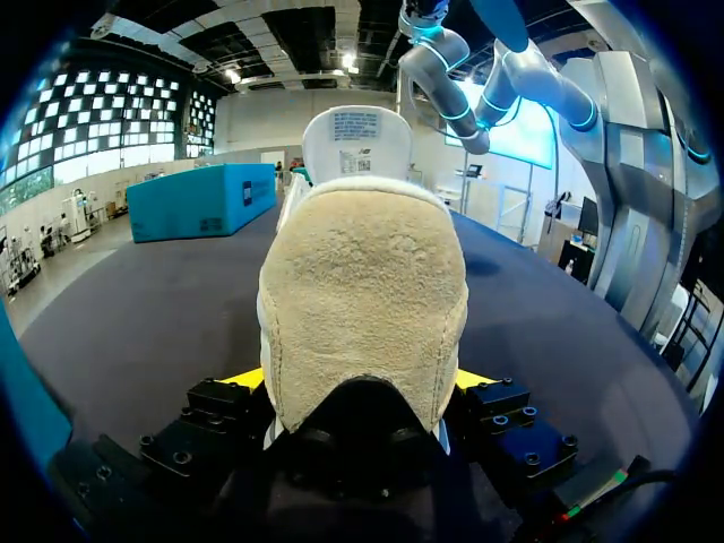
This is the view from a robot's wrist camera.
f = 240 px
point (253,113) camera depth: 494.3 cm
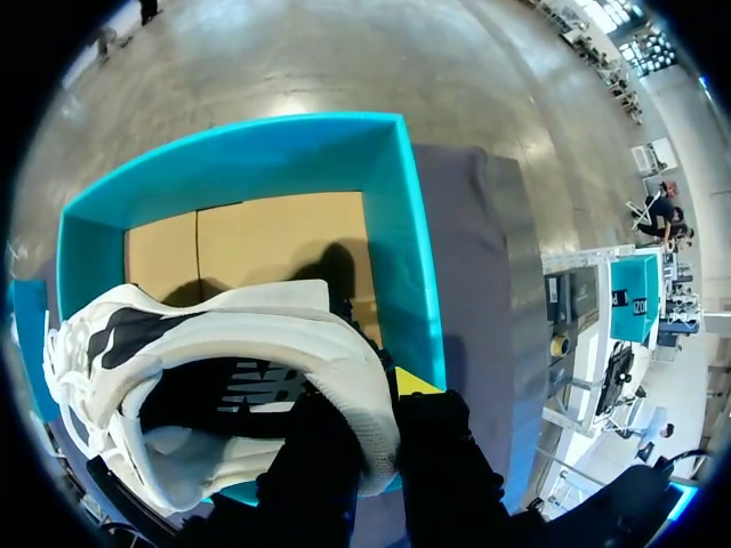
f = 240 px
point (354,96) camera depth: 108.5 cm
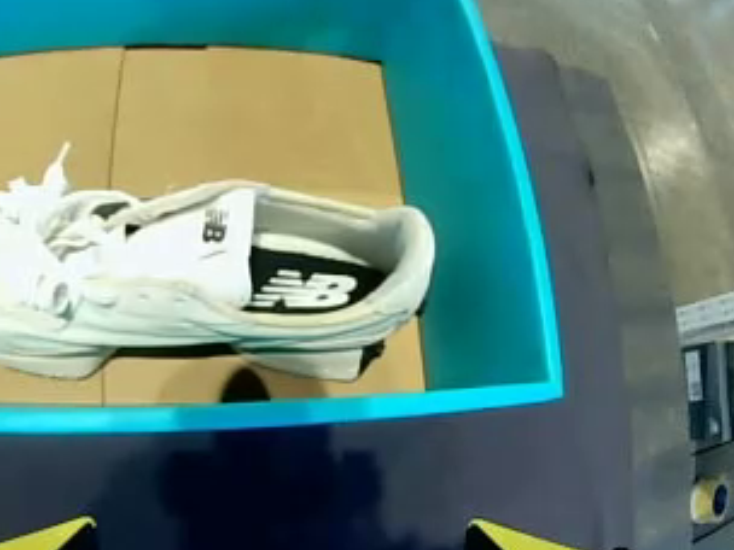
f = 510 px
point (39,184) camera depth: 28.9 cm
